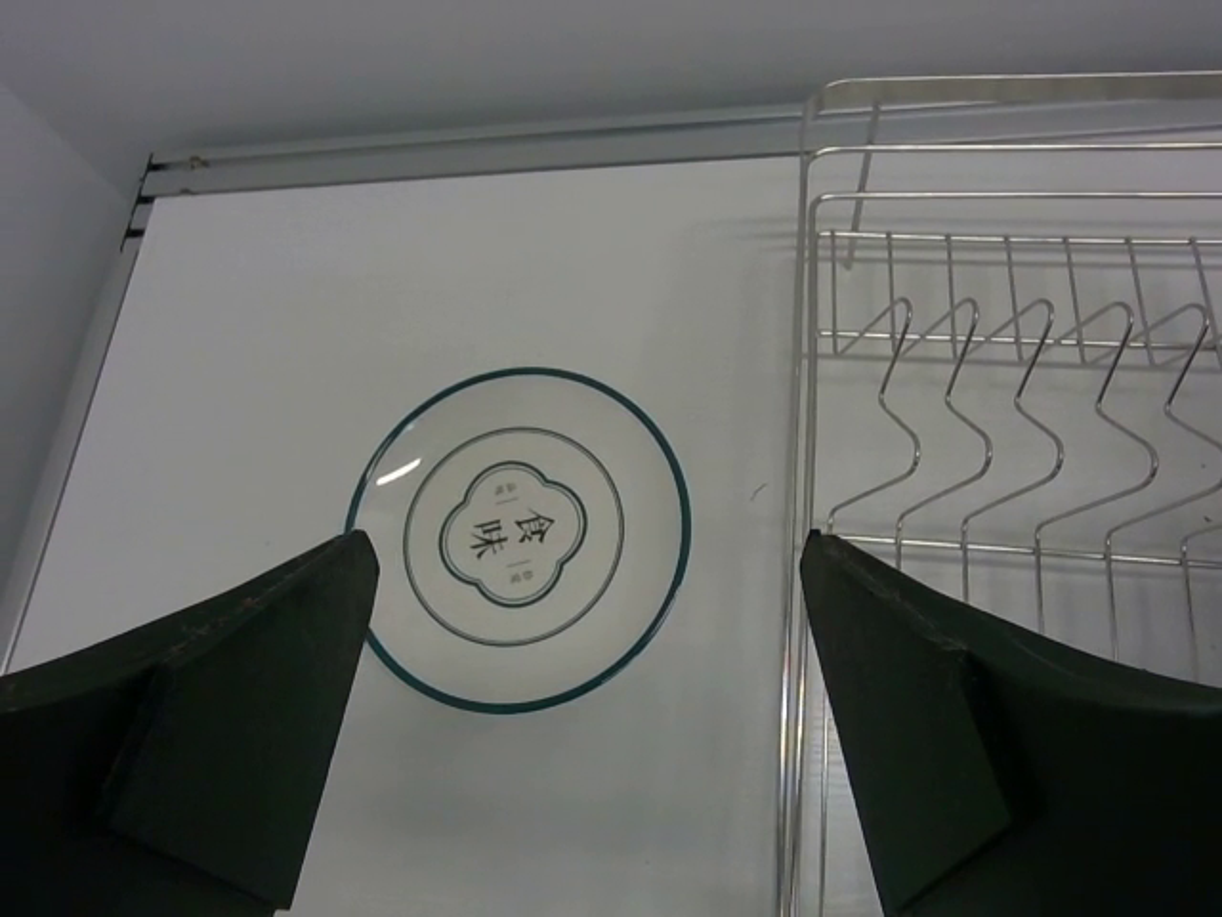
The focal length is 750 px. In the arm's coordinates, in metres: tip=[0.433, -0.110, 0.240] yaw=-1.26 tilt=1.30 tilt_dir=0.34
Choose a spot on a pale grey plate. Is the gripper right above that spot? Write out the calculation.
Pale grey plate: pixel (516, 541)
Where the gripper would land: (655, 696)
Gap right in the picture ≈ -0.072 m
Gap up in the picture ≈ 0.080 m
Picture right, in the arm's axes = (cos(yaw), sin(yaw)) = (cos(-1.26), sin(-1.26)) = (0.306, -0.952)
Picture up, in the arm's axes = (-sin(yaw), cos(yaw)) = (0.952, 0.306)
Move = gap right × picture right + gap up × picture up = -0.072 × (0.306, -0.952) + 0.080 × (0.952, 0.306) = (0.054, 0.093) m
Goal = tip + move = (0.433, -0.110) + (0.054, 0.093) = (0.487, -0.017) m
Distance to move = √(0.054² + 0.093²) = 0.108 m
Lined up (within 0.02 m)? 0.108 ≥ 0.02, so no
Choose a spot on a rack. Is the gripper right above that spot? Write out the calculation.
Rack: pixel (1012, 423)
Where the gripper would land: (655, 696)
Gap right in the picture ≈ 0.188 m
Gap up in the picture ≈ 0.130 m
Picture right, in the arm's axes = (cos(yaw), sin(yaw)) = (cos(-1.26), sin(-1.26)) = (0.306, -0.952)
Picture up, in the arm's axes = (-sin(yaw), cos(yaw)) = (0.952, 0.306)
Move = gap right × picture right + gap up × picture up = 0.188 × (0.306, -0.952) + 0.130 × (0.952, 0.306) = (0.181, -0.139) m
Goal = tip + move = (0.433, -0.110) + (0.181, -0.139) = (0.614, -0.249) m
Distance to move = √(0.181² + (-0.139)²) = 0.228 m
Lined up (within 0.02 m)? 0.228 ≥ 0.02, so no
